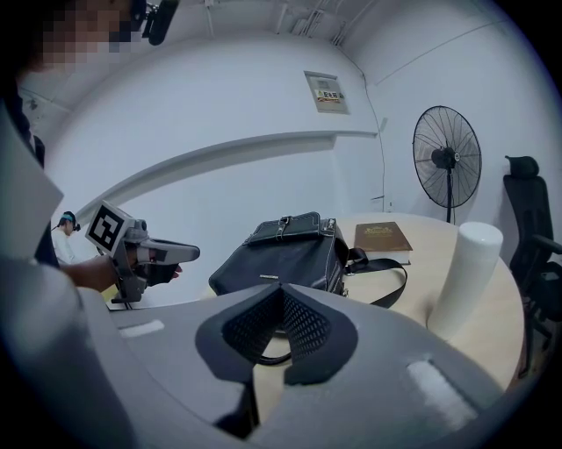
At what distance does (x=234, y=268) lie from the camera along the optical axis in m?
0.256

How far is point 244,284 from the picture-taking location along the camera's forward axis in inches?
8.29

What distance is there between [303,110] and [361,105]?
2.673 feet

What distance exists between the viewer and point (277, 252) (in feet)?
0.886

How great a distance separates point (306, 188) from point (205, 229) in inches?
40.95

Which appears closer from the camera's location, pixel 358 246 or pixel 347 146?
pixel 358 246

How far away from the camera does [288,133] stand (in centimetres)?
104.8

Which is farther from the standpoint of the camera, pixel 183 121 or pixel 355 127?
pixel 355 127

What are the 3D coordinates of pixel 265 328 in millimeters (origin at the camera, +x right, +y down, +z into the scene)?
(-11, 80, 79)

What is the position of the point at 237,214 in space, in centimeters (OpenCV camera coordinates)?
(-39.8, -3.4, 117.0)

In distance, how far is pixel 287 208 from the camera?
1.267 metres

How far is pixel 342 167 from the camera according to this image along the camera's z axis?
4.200ft

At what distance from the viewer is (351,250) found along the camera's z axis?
0.325 m

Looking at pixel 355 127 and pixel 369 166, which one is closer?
pixel 355 127

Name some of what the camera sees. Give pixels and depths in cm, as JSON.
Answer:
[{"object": "bag", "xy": [291, 253], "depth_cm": 24.8}]

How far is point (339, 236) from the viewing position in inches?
10.66

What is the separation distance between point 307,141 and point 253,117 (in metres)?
0.570

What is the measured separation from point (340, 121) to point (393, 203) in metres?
1.108
